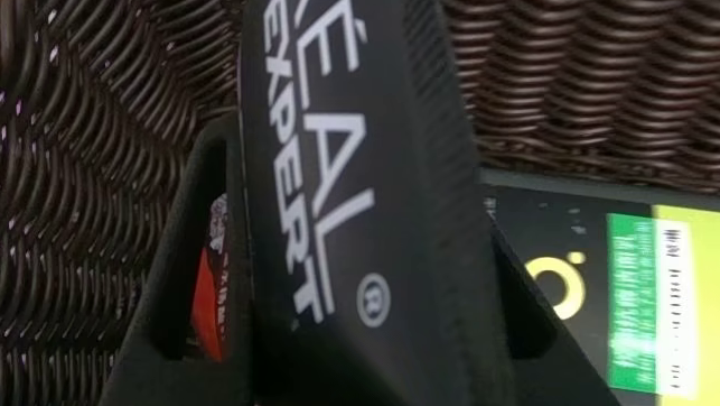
how about the point at x=96, y=149, is it farther than 10 inches from the camera
Write 1 for yes and 0 for no. -> 0
In terms of distance to the camera, which is greater: the point at x=121, y=261 or the point at x=43, y=174? Answer in a sentence. -> The point at x=121, y=261 is the more distant one.
Please report the distance between the lens and the point at x=63, y=155. No need to be exact. Answer in a sentence. -> I'd estimate 7 inches.
